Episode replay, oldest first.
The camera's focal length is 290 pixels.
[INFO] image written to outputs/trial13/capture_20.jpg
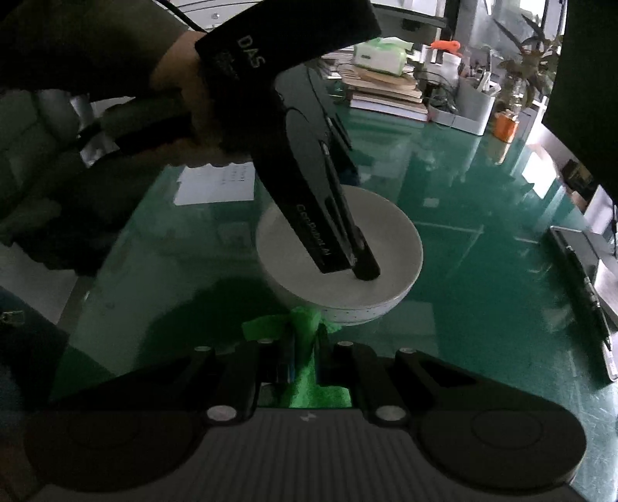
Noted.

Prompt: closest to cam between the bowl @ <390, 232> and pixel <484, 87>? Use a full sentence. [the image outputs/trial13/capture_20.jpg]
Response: The bowl @ <390, 232> and pixel <484, 87> differ in depth, and the closer of them is the bowl @ <390, 232>.

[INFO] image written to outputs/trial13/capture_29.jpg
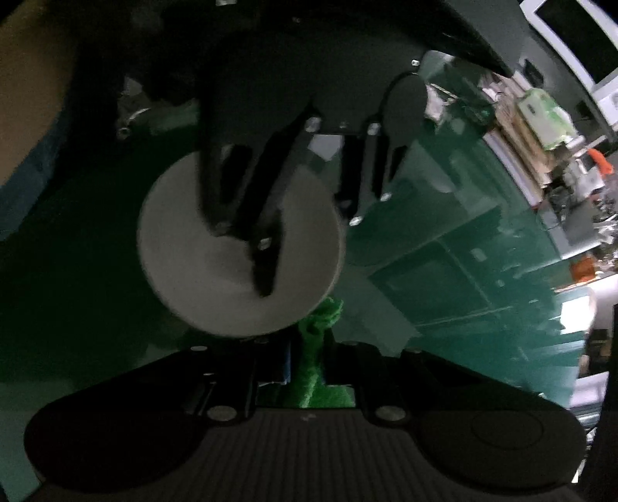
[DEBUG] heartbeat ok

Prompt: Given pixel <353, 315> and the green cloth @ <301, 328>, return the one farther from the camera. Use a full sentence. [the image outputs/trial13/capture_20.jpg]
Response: Of the pair pixel <353, 315> and the green cloth @ <301, 328>, the one farther out is pixel <353, 315>.

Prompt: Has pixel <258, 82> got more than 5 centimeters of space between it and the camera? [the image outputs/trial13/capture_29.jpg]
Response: yes

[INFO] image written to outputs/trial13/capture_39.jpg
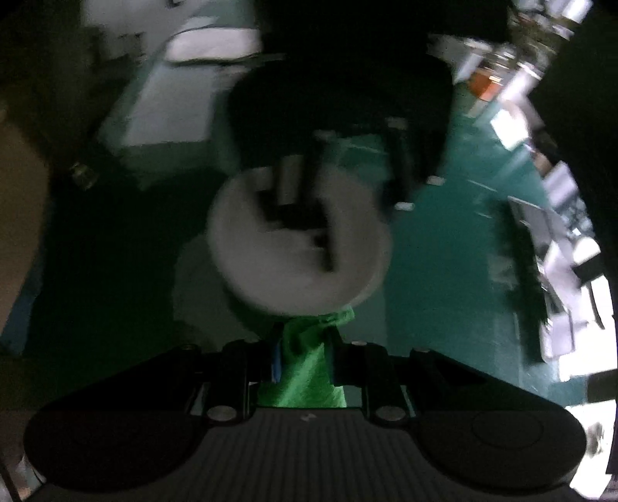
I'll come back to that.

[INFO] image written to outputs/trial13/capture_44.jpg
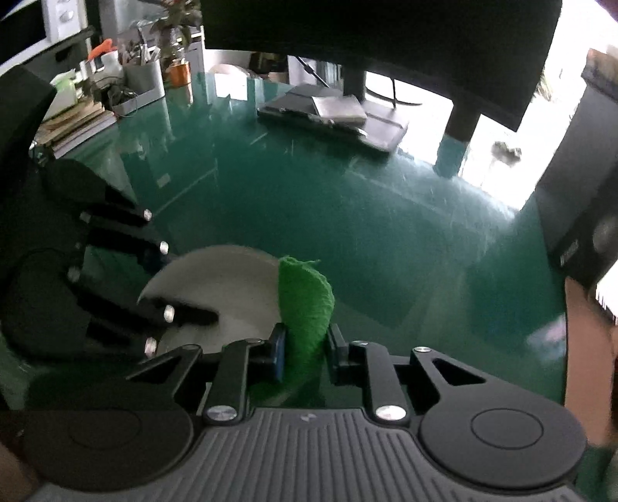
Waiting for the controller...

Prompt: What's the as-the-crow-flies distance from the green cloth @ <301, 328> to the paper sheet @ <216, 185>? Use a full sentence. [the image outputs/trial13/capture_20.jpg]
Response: The green cloth @ <301, 328> and the paper sheet @ <216, 185> sit about 24 centimeters from each other.

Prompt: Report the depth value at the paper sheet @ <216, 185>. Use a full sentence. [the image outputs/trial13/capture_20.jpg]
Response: The paper sheet @ <216, 185> sits 30 centimeters from the camera.

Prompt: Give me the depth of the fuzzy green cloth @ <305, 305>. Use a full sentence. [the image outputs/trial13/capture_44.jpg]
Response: Along the camera's viewing axis, the fuzzy green cloth @ <305, 305> is 13 centimeters out.

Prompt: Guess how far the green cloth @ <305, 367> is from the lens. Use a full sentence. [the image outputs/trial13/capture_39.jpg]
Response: From where the picture was taken, the green cloth @ <305, 367> is about 12 centimeters away.

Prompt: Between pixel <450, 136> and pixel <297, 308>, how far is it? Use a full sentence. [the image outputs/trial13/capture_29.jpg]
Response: Pixel <297, 308> and pixel <450, 136> sit about 33 centimeters from each other.

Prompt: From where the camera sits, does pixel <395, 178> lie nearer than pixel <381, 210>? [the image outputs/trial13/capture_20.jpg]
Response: no

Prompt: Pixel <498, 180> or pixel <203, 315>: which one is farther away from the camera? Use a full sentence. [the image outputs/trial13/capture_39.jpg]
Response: Between pixel <498, 180> and pixel <203, 315>, the more distant from the lens is pixel <498, 180>.

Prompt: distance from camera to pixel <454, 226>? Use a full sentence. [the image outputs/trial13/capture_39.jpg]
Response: The distance from the camera to pixel <454, 226> is 27 centimeters.

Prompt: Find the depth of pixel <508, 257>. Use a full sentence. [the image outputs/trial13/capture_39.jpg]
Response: The z-distance from the camera to pixel <508, 257> is 28 centimeters.

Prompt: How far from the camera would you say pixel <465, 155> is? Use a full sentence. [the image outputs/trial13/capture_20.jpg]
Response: The photo places pixel <465, 155> at a depth of 39 centimeters.

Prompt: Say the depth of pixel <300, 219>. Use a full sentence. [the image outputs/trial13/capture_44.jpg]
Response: Seen from the camera, pixel <300, 219> lies at a depth of 28 centimeters.

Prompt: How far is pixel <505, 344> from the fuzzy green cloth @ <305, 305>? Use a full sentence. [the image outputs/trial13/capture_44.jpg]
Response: The distance separating pixel <505, 344> and the fuzzy green cloth @ <305, 305> is roughly 21 centimeters.

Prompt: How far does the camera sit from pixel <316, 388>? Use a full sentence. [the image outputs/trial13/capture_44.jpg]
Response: From the lens, pixel <316, 388> is about 18 centimeters away.

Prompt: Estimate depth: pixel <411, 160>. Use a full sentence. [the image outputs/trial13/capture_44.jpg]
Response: From the lens, pixel <411, 160> is about 36 centimeters away.

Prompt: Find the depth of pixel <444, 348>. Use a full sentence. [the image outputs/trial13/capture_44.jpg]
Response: The estimated depth of pixel <444, 348> from the camera is 20 centimeters.

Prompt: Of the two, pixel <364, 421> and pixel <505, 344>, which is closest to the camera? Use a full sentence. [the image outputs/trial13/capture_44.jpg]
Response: Of pixel <364, 421> and pixel <505, 344>, the one in front from the camera's view is pixel <364, 421>.

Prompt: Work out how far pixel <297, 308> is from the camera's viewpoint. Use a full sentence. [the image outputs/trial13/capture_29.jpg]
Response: The camera sees pixel <297, 308> at a depth of 15 centimeters.

